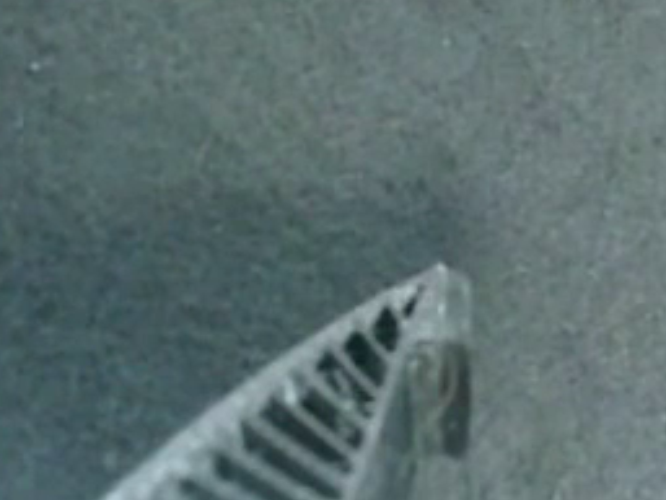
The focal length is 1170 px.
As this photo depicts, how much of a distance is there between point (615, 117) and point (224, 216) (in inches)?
2.38

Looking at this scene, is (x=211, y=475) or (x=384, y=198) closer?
(x=211, y=475)

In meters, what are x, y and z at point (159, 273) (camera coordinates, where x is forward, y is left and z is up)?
(0.170, 0.023, -0.003)

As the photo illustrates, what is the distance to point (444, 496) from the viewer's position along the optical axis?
0.540ft

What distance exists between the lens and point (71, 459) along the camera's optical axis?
16.5 cm

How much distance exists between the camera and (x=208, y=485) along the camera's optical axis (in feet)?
0.329

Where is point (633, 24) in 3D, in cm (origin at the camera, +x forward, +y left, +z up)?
(18.0, -4.7, 3.6)

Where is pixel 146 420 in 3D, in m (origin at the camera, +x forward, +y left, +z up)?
(0.166, 0.024, -0.022)

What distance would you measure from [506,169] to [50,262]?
0.212 ft

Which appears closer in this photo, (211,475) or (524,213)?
(211,475)

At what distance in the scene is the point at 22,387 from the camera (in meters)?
0.167

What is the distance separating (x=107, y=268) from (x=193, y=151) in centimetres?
2.0

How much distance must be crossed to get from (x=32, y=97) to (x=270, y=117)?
0.108 ft

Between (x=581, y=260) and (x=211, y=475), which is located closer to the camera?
(x=211, y=475)

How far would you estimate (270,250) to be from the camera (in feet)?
0.562

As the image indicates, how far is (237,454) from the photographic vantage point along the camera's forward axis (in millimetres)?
103

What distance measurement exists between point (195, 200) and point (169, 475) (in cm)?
7.7

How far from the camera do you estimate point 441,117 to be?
0.176 m

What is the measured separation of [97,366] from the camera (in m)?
0.167

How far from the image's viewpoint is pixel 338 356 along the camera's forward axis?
116 millimetres

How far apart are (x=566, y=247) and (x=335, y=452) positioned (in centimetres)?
7.5
